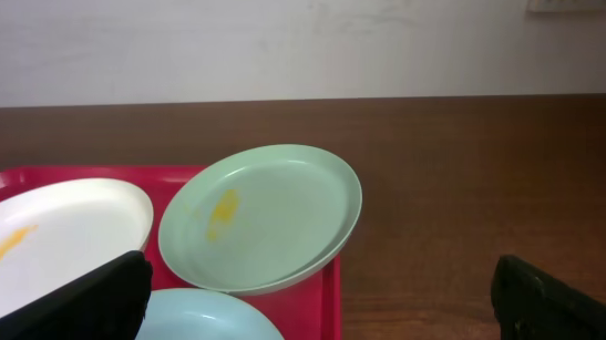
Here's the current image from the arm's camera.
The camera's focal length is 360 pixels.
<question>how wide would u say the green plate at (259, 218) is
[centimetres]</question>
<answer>roughly 18.4 cm</answer>
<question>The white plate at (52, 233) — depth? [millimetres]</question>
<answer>roughly 346 mm</answer>
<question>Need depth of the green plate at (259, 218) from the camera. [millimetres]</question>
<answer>roughly 348 mm</answer>
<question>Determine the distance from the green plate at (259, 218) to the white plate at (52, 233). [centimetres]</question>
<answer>roughly 20.2 cm</answer>
